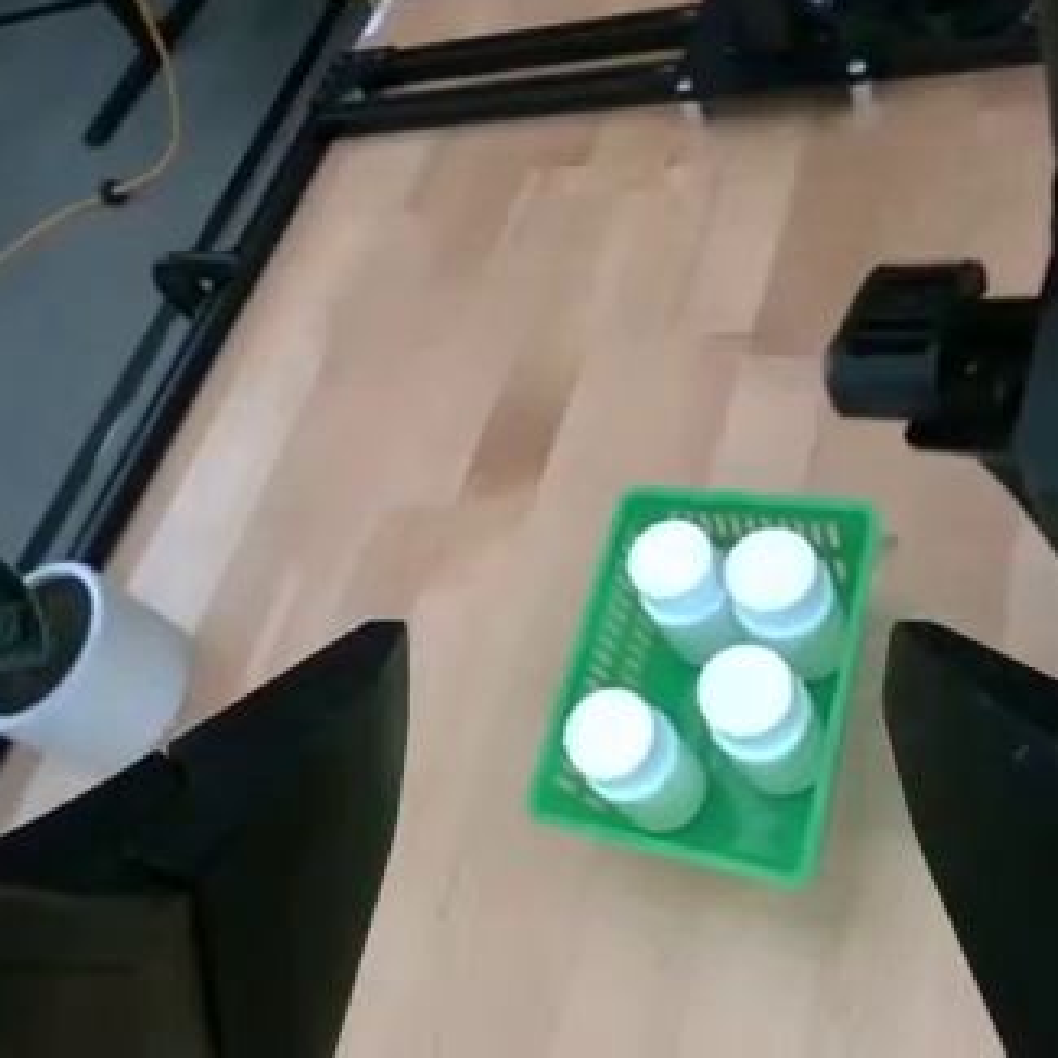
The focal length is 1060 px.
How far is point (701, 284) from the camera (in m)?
0.60
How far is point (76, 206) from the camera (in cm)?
295.5
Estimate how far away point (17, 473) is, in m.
2.39
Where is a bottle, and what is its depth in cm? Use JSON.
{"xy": [626, 750], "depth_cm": 39.6}
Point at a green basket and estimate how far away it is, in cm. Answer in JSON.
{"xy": [756, 835], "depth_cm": 42.2}
